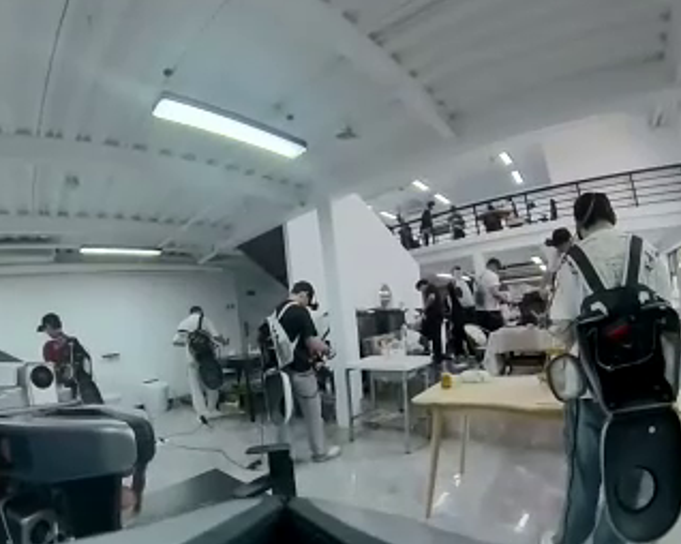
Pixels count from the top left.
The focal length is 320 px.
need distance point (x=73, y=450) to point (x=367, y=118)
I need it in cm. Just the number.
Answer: 299.2
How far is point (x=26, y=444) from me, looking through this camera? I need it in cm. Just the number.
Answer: 9.7
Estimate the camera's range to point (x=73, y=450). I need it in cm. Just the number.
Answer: 10.3
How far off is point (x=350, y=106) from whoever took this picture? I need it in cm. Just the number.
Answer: 253.0
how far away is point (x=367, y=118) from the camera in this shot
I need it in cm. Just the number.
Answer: 273.5
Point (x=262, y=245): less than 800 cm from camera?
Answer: Yes.
